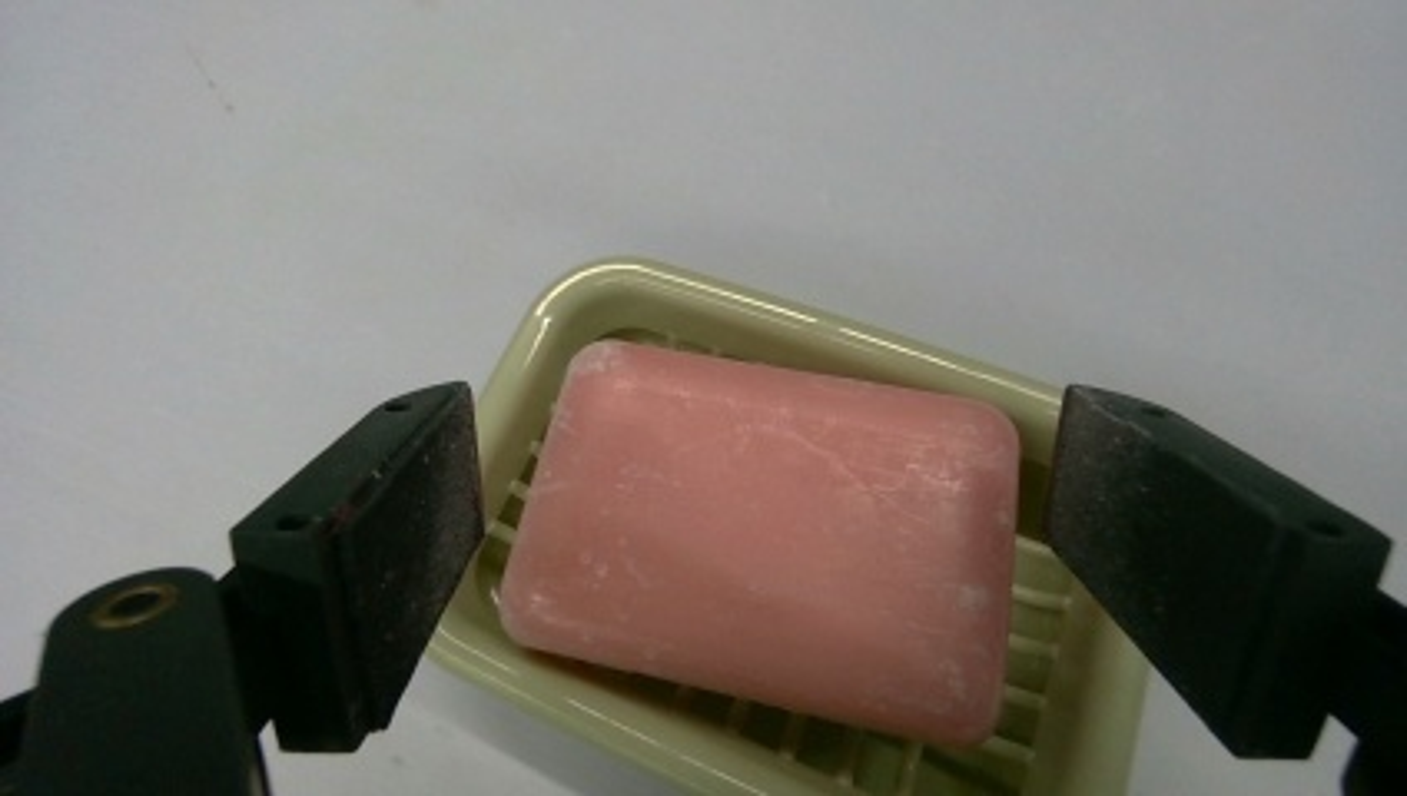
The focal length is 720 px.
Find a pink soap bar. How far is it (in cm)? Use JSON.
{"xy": [764, 545], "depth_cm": 10.6}
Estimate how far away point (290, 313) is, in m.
0.187
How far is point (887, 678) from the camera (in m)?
0.099
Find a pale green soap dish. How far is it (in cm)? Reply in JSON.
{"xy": [725, 744], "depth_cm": 11.1}
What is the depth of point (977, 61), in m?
0.196
